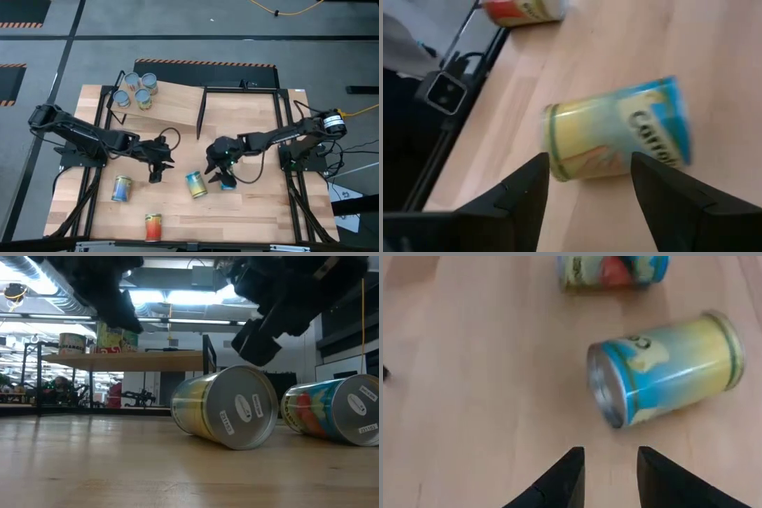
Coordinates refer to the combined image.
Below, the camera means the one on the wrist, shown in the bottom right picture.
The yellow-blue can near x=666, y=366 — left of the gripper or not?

No.

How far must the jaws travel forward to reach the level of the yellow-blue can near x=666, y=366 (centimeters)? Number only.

11.2

